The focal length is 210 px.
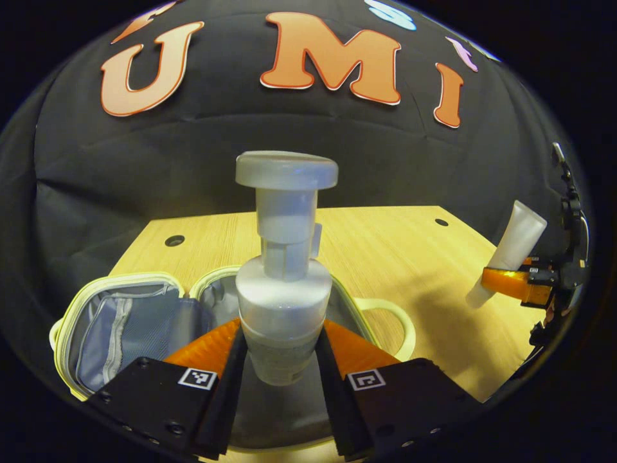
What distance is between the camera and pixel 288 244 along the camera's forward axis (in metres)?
0.084

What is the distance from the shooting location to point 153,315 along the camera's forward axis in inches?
8.54

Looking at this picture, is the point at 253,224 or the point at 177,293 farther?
the point at 253,224

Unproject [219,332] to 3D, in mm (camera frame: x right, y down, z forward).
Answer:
(-56, 75, 110)

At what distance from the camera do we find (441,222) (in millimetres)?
649

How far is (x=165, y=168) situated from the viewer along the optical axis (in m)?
0.428

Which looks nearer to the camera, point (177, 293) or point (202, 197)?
point (177, 293)

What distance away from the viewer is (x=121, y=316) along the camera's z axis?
0.197m

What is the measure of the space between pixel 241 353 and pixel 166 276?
0.243 metres

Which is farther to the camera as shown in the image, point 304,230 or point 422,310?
point 422,310

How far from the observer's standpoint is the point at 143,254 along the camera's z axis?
1.286 feet

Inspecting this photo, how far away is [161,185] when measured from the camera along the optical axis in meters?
0.458

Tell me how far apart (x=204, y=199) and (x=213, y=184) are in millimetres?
63

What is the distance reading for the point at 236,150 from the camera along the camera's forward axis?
45.9cm

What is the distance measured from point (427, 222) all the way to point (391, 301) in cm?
43.5

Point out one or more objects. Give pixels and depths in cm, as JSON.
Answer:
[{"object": "open suitcase", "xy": [128, 321], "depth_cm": 19.4}, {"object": "upright pump bottle", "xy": [284, 276], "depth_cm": 9.1}]

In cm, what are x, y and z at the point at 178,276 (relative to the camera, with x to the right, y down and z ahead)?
(-26.3, 10.7, 35.1)

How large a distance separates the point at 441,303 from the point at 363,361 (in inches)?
14.80
